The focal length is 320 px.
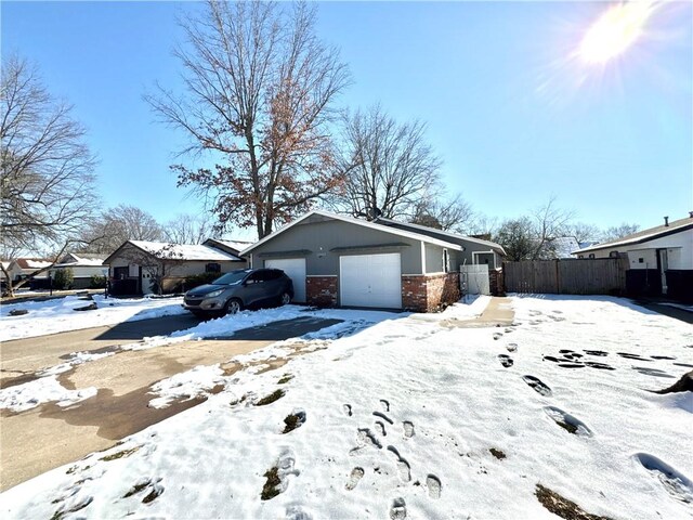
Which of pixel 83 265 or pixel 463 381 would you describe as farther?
pixel 83 265

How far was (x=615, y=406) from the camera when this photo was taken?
10.8 feet

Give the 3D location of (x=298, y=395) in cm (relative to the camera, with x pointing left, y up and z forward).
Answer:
(60, -170, 398)

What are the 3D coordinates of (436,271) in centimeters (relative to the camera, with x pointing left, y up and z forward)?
(-355, -45, 1249)

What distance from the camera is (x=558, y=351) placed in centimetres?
546

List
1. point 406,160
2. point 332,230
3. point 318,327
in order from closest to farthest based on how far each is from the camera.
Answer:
1. point 318,327
2. point 332,230
3. point 406,160

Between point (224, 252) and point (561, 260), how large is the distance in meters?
23.4

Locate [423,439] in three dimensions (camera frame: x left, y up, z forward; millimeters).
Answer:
(-710, -1644, 2918)

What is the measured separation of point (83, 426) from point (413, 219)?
25463 millimetres

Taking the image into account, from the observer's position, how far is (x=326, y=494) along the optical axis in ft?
7.46

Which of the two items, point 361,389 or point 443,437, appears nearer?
point 443,437

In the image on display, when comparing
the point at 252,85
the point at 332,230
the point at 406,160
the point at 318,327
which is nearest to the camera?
the point at 318,327

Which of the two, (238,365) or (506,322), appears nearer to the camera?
(238,365)

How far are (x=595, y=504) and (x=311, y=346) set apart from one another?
504 centimetres

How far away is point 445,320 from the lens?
30.2 ft

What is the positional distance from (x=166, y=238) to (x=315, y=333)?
43539 millimetres

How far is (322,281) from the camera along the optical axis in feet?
40.4

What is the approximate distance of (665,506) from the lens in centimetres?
206

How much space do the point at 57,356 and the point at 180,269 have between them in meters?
16.4

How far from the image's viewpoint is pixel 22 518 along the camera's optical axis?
219 centimetres

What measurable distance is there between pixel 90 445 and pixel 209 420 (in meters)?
1.15

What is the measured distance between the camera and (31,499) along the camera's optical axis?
238 centimetres

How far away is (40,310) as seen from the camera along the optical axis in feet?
41.4
